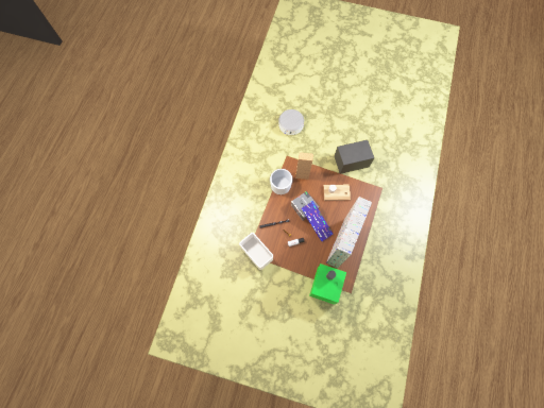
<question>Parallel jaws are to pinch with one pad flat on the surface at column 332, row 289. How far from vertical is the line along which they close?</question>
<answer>2°</answer>
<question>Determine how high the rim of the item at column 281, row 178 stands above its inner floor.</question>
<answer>5.3 cm</answer>
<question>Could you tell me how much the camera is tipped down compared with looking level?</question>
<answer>70°</answer>
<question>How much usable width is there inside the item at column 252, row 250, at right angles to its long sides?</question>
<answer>4.9 cm</answer>
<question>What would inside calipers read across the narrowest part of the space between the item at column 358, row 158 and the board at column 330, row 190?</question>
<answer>4.0 cm</answer>
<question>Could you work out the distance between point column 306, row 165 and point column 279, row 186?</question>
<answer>13.0 cm</answer>
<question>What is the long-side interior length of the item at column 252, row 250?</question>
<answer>9.2 cm</answer>
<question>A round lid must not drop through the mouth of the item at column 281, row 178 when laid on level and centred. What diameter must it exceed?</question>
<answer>6.2 cm</answer>
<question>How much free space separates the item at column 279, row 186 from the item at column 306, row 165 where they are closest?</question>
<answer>2.1 cm</answer>
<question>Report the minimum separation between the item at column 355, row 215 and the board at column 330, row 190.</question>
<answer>6.1 cm</answer>
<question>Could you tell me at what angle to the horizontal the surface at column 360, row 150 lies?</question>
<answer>0°</answer>
